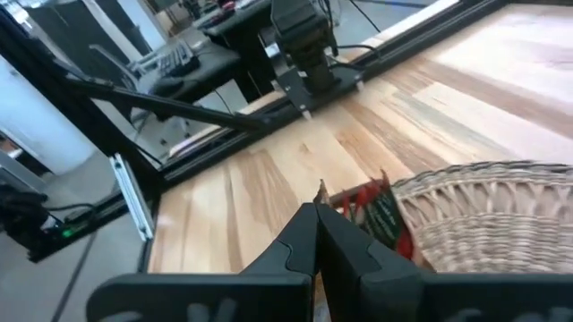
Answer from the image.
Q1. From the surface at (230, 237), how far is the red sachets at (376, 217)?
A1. 8.8 inches

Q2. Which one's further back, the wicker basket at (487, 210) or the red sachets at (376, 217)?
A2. the wicker basket

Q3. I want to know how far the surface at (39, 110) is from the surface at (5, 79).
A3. 17.1 inches

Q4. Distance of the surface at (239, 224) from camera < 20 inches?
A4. yes

